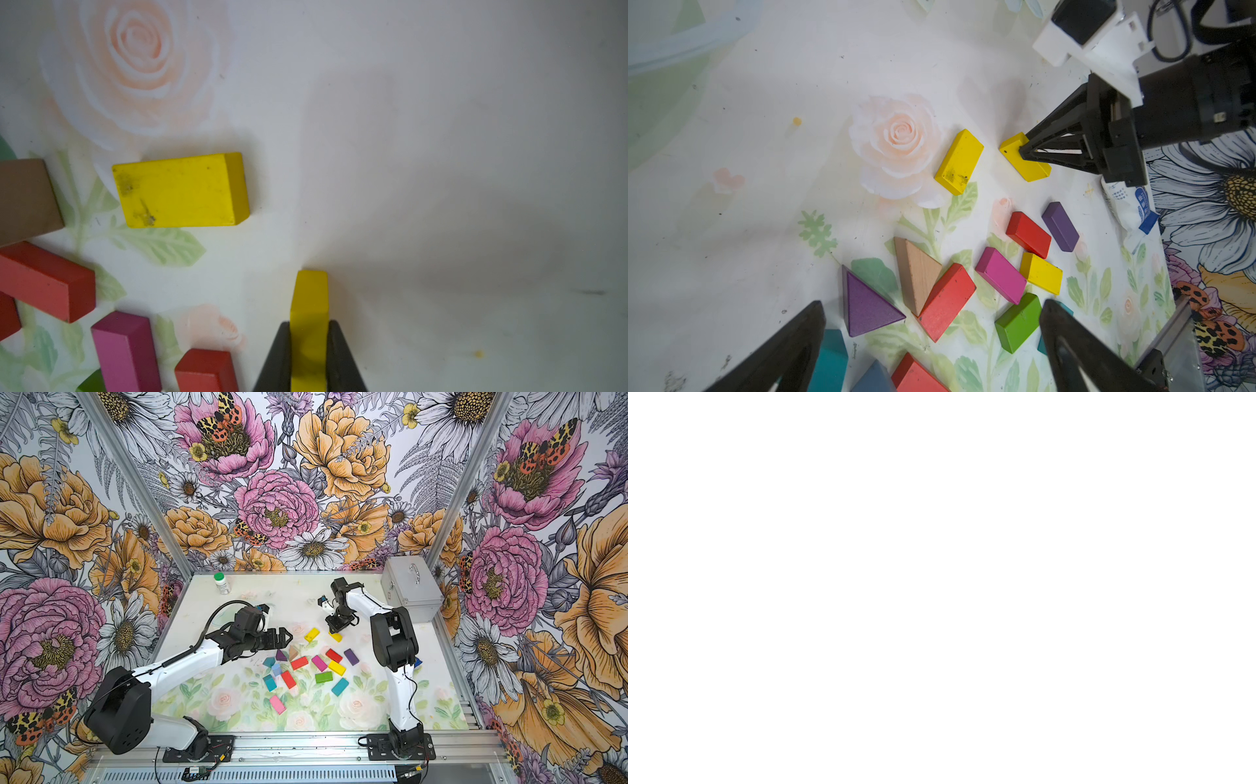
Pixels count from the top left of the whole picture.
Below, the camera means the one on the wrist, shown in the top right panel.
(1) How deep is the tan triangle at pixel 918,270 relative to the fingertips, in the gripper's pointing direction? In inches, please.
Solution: 2.7 inches
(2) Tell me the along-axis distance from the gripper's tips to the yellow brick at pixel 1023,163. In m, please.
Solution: 0.198 meters
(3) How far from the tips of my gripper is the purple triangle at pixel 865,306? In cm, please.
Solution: 8.1 centimeters
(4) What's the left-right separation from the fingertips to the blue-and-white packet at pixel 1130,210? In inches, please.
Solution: right by 12.7 inches
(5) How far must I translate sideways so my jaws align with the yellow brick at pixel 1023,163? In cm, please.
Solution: right by 11.2 centimeters
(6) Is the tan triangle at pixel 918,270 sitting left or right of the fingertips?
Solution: left
